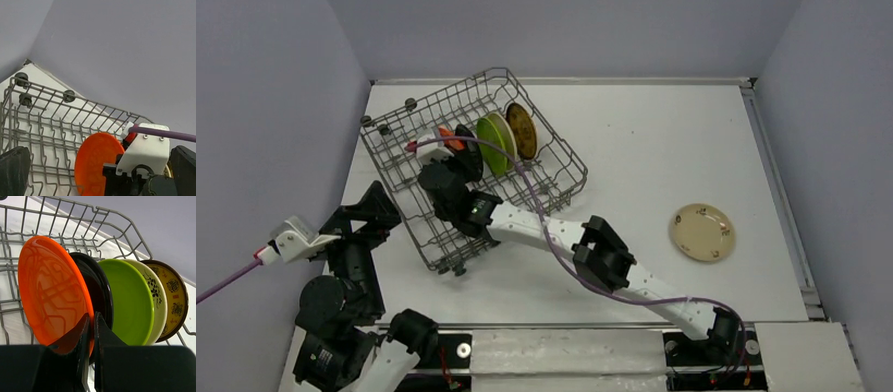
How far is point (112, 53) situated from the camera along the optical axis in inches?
29.29

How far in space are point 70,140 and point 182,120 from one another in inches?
14.12

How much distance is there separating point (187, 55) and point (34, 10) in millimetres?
406

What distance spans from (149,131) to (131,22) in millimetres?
462

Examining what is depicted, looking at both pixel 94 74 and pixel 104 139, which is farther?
pixel 94 74

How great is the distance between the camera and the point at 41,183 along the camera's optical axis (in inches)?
19.63

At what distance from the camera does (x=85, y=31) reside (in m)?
0.74

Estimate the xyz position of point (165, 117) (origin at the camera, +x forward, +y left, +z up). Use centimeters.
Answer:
(79.1, -21.0, -6.3)

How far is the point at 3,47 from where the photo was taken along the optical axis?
611 mm

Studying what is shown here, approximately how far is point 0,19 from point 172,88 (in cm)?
47.9

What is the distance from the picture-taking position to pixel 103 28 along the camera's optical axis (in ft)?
2.36

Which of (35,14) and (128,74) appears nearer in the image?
(35,14)

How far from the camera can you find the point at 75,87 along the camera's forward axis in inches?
32.46

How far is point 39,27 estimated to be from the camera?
0.75 metres

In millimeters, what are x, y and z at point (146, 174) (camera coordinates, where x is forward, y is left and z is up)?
(310, -60, -95)

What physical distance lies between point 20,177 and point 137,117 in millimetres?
628

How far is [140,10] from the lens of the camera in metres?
0.67

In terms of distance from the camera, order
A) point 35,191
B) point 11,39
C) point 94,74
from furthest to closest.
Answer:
point 94,74 → point 11,39 → point 35,191

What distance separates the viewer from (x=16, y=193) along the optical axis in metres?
0.13

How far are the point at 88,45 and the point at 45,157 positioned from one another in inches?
13.88

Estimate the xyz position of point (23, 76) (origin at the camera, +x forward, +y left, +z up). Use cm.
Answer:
(57.3, 16.1, 4.5)

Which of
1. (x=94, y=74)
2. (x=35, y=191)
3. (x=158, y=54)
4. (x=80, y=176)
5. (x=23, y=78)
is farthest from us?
(x=94, y=74)
